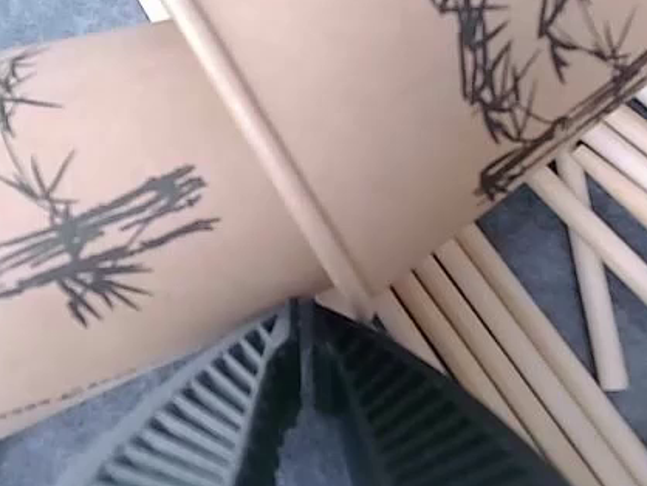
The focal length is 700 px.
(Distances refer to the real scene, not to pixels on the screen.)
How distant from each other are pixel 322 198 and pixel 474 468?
4.1 centimetres

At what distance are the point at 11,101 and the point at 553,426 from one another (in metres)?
0.114

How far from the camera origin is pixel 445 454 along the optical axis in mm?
91

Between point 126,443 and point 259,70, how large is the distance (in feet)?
0.171

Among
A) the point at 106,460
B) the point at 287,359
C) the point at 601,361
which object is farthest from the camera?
the point at 601,361

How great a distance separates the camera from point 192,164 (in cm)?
9.9

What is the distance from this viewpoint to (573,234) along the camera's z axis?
0.150 meters

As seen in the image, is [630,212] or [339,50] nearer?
[339,50]

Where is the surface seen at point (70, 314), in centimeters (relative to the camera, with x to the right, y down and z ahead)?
(-3.6, 1.0, 10.2)

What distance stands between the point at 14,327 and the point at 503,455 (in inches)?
2.69

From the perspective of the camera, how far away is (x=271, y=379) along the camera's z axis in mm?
106

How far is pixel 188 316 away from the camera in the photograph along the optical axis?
0.360ft

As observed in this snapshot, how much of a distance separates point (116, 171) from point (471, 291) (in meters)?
0.081

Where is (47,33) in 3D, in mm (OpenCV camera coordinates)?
(-70, -53, 180)

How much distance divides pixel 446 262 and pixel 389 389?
0.170ft

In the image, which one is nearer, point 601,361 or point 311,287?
point 311,287

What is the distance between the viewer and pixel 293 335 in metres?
0.116

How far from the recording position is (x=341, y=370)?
111 mm

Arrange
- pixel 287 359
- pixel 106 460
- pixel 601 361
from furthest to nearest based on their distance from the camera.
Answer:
pixel 601 361 → pixel 287 359 → pixel 106 460

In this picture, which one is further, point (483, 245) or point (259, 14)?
point (483, 245)

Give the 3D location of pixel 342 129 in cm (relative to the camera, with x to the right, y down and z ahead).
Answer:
(0.3, -1.6, 9.7)

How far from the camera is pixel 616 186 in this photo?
14.9cm

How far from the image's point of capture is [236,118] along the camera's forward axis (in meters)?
0.094
